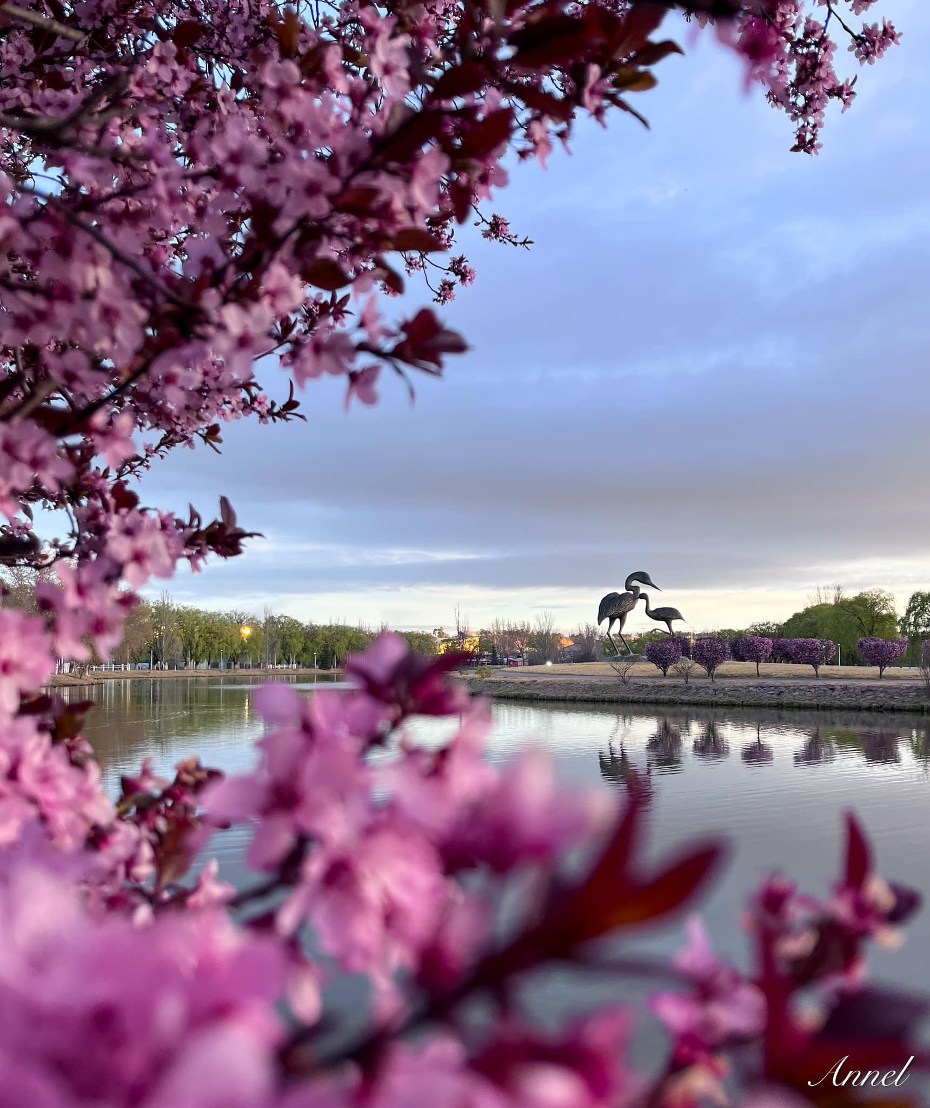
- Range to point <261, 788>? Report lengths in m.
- About 0.208 meters.
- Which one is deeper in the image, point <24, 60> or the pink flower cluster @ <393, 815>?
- Point <24, 60>.
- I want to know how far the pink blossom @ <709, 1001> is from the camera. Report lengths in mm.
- About 213 millimeters.
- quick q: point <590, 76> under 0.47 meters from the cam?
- Yes.
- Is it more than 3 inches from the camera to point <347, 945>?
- Yes.
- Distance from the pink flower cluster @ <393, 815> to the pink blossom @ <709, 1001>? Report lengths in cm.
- About 8.1 centimeters.
